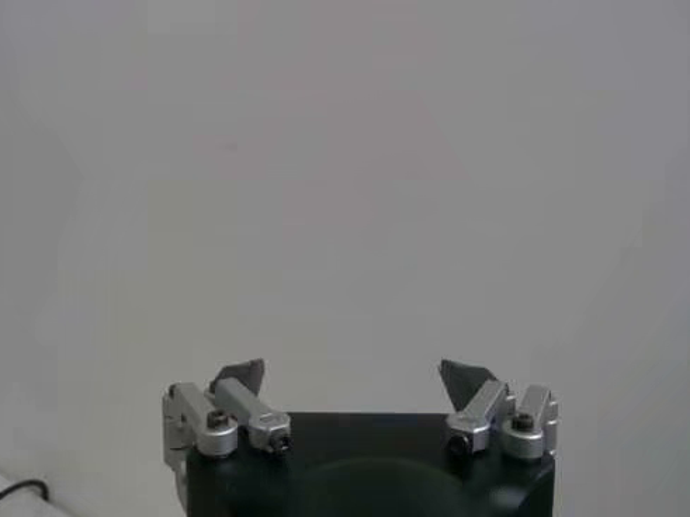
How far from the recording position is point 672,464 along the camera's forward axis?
38.4cm

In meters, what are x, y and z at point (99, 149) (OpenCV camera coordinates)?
(-0.280, -0.124, 0.513)

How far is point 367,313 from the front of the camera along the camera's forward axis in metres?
0.439

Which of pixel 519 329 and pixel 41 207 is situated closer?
pixel 519 329

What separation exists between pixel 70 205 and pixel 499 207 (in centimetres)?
47.0

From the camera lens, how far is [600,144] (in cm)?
38.6

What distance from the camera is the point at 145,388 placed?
49.9cm

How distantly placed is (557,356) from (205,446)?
0.349m

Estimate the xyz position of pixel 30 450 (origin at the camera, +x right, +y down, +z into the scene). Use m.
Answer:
(-0.384, 0.234, 0.545)

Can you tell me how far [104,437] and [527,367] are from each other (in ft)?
1.521

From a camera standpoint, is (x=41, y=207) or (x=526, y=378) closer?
(x=526, y=378)

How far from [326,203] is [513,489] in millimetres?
342

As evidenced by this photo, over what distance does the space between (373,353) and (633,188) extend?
0.861ft

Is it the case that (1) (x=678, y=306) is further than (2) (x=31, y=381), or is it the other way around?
(2) (x=31, y=381)

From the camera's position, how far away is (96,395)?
0.517m

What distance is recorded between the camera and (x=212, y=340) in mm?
475

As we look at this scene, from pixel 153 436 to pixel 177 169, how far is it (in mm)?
295

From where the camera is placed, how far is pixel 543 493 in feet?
0.450

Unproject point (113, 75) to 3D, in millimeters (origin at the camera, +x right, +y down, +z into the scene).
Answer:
(-262, -207, 509)

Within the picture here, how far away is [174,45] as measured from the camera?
489 millimetres

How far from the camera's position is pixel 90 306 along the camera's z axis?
1.693ft
